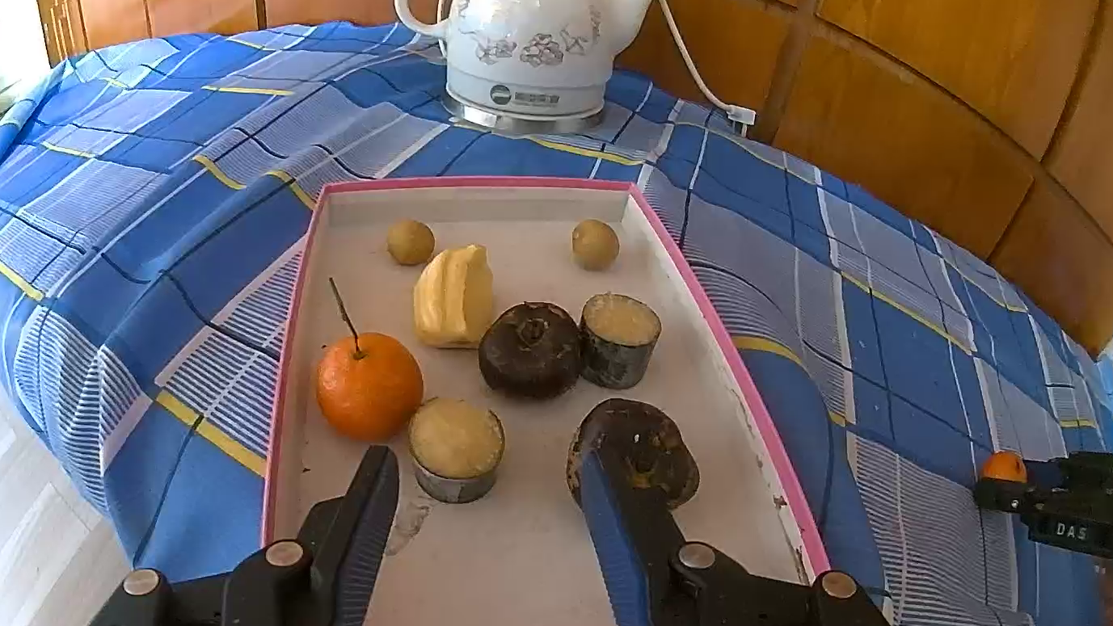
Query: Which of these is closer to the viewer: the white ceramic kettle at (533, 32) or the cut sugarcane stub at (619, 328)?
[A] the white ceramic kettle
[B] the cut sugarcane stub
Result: [B]
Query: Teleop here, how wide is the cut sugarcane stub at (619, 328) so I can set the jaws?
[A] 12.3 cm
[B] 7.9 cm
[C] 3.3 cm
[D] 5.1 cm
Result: [C]
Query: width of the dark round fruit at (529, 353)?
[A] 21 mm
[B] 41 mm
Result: [B]
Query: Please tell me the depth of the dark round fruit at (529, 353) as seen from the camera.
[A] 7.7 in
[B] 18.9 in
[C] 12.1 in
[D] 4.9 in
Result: [A]
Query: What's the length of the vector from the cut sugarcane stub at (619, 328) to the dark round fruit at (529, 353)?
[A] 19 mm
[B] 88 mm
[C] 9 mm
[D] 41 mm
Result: [D]
